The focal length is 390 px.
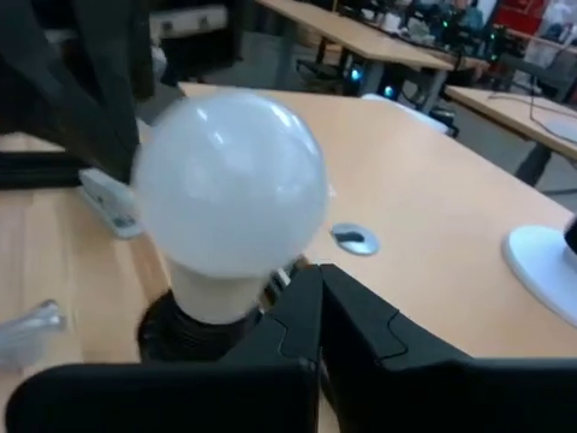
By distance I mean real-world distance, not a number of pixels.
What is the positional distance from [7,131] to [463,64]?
3.132m

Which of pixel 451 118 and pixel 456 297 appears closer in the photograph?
pixel 456 297

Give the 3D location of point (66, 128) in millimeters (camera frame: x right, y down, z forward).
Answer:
(-83, -33, 145)

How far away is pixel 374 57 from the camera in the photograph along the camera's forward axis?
2254mm

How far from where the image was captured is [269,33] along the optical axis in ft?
14.730

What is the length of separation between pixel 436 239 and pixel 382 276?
0.169 meters

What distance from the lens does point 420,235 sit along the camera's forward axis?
645 millimetres

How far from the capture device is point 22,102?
0.155 metres

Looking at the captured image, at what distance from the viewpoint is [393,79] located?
279.9 centimetres

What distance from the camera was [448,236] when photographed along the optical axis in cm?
66.4

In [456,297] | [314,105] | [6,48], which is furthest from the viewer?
[314,105]

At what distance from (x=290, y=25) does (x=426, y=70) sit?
3.902 feet

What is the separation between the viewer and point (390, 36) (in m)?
2.967

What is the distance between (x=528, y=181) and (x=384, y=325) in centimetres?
183.3

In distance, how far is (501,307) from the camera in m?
0.538

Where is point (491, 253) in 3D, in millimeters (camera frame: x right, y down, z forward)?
(338, 61, 651)

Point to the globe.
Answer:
(230, 201)

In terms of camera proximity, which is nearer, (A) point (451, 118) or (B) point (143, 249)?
(B) point (143, 249)
